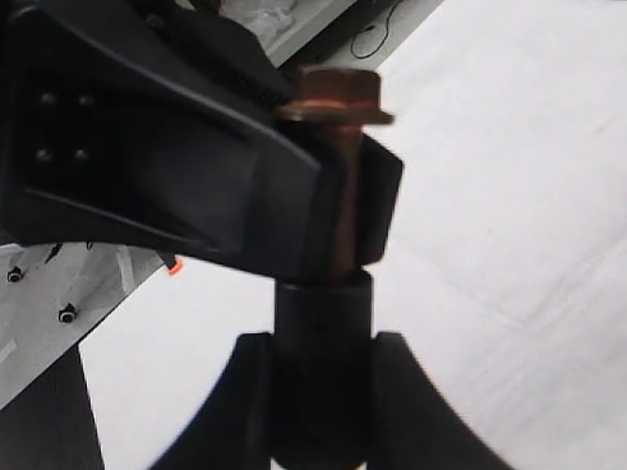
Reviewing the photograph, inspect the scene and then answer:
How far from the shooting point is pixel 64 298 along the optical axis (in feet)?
7.364

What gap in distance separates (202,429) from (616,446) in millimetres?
297

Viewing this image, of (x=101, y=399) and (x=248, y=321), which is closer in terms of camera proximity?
(x=248, y=321)

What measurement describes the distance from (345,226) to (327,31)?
97.50 inches

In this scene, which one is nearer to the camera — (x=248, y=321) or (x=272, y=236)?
(x=272, y=236)

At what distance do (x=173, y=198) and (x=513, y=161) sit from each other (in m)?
0.407

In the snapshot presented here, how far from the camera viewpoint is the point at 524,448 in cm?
34.7

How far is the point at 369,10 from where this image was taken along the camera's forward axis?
2349 millimetres

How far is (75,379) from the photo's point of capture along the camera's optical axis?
25.16 inches

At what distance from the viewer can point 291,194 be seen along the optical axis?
4.02 inches

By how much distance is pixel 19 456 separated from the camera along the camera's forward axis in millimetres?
611

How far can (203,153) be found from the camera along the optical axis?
11.0cm

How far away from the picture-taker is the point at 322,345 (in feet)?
0.348

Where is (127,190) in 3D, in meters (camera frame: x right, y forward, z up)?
(-0.036, 0.121, 0.008)

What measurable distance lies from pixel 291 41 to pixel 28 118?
2162 millimetres

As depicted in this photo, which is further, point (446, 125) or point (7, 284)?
point (7, 284)

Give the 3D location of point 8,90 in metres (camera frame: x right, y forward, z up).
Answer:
(-0.058, 0.119, 0.027)
